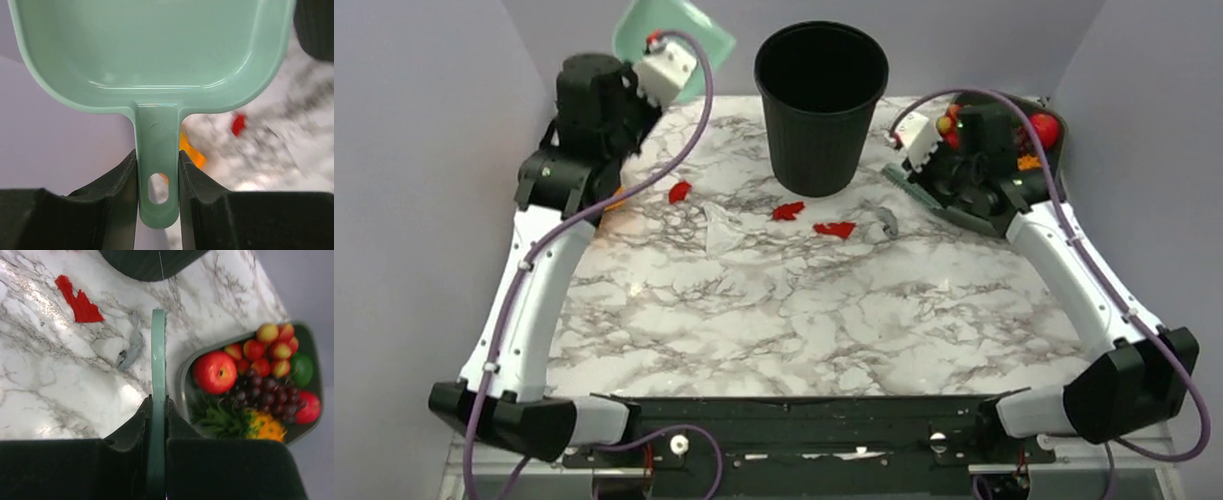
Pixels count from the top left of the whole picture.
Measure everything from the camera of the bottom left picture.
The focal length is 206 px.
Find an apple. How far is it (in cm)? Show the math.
Location: (215, 371)
Endpoints: (194, 380), (236, 366)
Size in pixels = sqrt((236 - 194)^2 + (380 - 366)^2) = 44 px
True size: about 7.6 cm
Depth = focal length * true size / size in pixels = 206 * 7.6 / 44 = 35.6 cm
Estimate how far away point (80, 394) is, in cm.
32.6
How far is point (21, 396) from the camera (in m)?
0.295
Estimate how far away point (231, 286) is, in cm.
42.9
